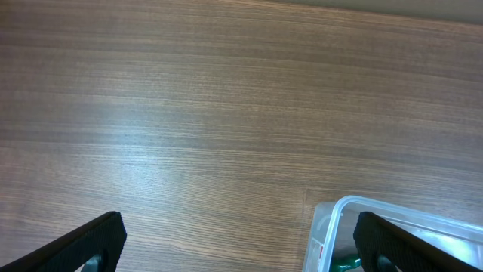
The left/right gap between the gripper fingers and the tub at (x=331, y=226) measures 8.2cm to the right.
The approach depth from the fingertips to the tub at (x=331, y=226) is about 9.3cm.
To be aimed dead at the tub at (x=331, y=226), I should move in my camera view down.
